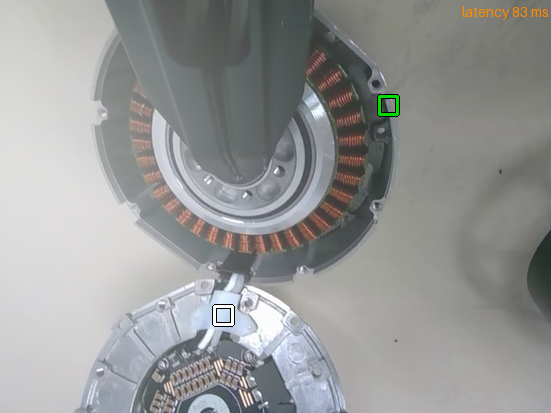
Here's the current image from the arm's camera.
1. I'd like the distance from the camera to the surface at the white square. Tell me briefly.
0.115 meters or so.
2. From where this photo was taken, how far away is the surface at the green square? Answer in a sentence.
The camera is 0.081 meters from the surface at the green square.
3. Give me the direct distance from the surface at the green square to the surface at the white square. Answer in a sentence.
The distance is about 0.083 meters.
